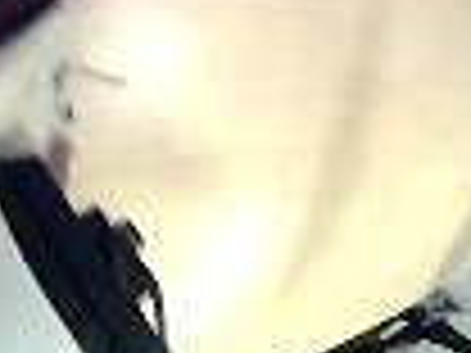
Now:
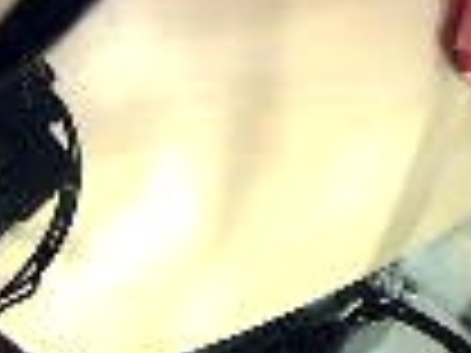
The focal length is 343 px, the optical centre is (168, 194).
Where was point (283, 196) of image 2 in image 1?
[362, 225]
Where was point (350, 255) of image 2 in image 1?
[409, 284]
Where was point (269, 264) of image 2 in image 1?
[335, 298]
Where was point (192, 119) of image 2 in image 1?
[281, 137]
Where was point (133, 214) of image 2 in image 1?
[201, 253]
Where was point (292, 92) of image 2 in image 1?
[387, 105]
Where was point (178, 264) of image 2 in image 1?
[243, 305]
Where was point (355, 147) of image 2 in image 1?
[436, 167]
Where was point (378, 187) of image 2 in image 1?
[448, 209]
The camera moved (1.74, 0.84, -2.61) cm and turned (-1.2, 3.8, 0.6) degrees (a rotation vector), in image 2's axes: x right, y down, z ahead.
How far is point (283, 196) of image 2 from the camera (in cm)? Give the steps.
In image 1: (362, 225)
Lens distortion: too large to triangulate
Estimated depth ≈ 16.9 cm
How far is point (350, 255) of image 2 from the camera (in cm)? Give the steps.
In image 1: (409, 284)
Lens distortion: too large to triangulate
Estimated depth ≈ 24.5 cm
